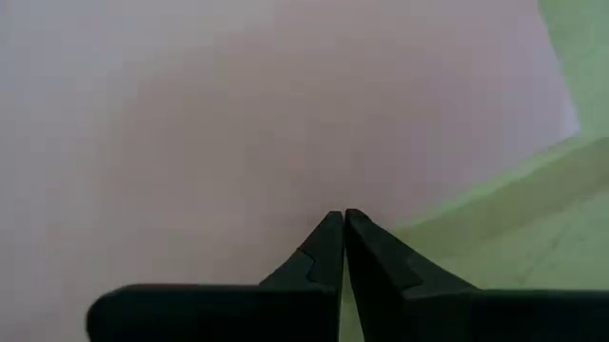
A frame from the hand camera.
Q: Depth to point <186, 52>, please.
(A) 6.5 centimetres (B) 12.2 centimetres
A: (B)
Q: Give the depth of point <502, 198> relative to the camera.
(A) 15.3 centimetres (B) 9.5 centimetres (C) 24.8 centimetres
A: (B)
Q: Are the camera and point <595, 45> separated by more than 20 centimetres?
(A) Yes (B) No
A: (B)
